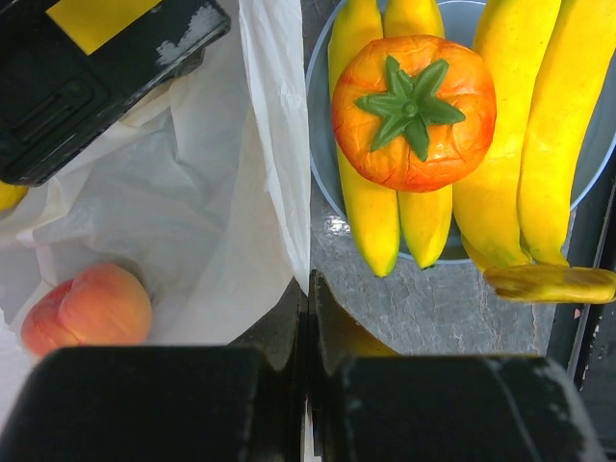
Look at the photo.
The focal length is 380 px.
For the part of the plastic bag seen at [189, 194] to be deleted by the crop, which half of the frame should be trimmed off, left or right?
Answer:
left
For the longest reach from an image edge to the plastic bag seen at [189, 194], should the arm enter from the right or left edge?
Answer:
right
